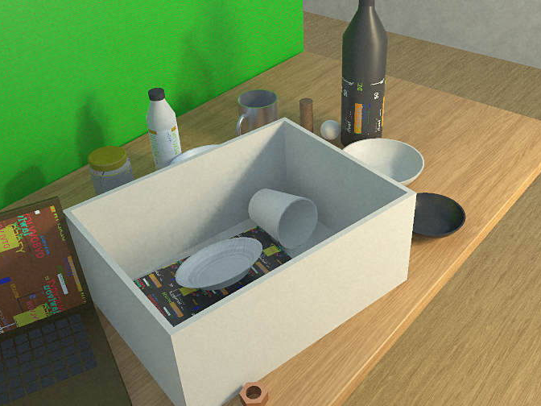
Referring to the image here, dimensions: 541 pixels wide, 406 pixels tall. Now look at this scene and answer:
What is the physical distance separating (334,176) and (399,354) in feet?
3.09

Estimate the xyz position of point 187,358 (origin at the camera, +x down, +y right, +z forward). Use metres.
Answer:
(0.180, -0.095, 0.707)

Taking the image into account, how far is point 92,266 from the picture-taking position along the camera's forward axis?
2.797 ft

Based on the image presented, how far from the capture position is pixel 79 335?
2.911 feet

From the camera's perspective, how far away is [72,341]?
87.8 cm

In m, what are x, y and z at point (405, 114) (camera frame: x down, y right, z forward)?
(-0.203, 0.310, 1.384)

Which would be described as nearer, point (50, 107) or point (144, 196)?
point (144, 196)

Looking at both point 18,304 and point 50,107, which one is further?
point 50,107

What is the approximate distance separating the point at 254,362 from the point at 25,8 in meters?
0.73

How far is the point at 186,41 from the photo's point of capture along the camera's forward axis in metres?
1.38

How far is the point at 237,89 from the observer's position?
152.7cm

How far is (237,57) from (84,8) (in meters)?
0.45

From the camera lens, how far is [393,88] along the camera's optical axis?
1.49 m

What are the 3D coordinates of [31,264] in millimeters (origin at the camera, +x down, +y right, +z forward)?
(86, -332, 864)

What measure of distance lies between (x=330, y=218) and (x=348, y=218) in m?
0.05

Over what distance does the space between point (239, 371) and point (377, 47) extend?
0.66 meters

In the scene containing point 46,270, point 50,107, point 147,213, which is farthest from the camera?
point 50,107

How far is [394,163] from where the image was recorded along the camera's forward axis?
1.21 metres

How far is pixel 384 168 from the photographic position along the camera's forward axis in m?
1.20

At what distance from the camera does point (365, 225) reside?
2.662 ft

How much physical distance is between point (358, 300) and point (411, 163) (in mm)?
399

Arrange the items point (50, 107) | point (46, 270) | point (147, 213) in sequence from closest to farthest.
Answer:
point (46, 270), point (147, 213), point (50, 107)
